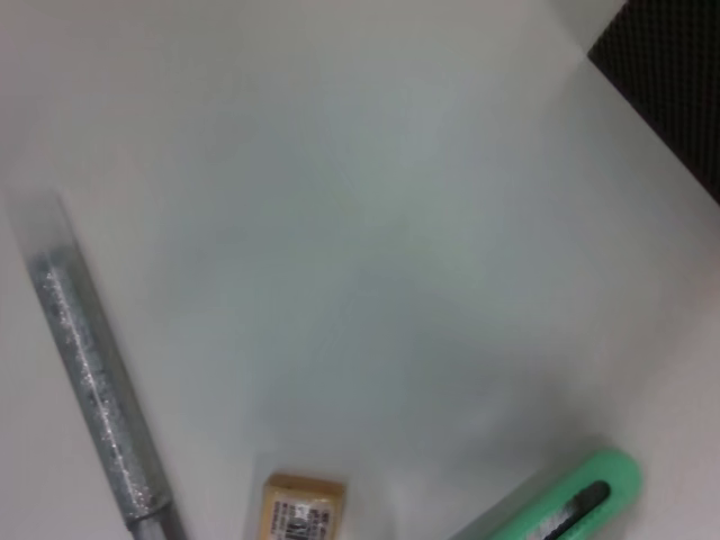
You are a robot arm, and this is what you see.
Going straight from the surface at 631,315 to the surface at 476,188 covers 6 cm.
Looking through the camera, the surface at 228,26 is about 20 cm away.
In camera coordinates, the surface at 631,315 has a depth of 19 cm.
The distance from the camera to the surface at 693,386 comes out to 19 cm.
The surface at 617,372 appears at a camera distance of 19 cm.
